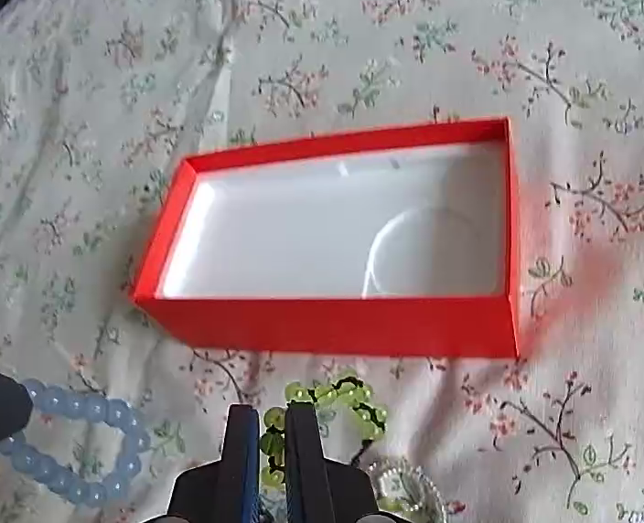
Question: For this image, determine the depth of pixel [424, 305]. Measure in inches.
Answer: It's 8 inches away.

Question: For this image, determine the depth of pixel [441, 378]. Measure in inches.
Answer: It's 10 inches away.

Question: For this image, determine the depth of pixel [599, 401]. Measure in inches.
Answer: It's 8 inches away.

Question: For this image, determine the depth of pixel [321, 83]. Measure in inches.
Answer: It's 14 inches away.

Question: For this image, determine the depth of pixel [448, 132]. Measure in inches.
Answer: It's 10 inches away.

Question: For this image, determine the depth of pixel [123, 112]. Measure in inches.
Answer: It's 17 inches away.

